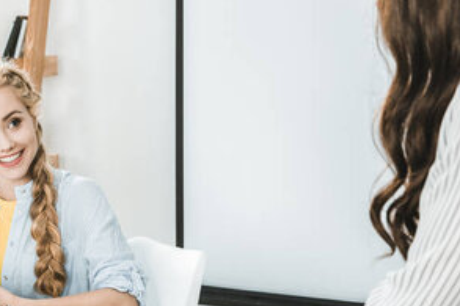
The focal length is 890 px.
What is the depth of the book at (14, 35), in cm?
307.0
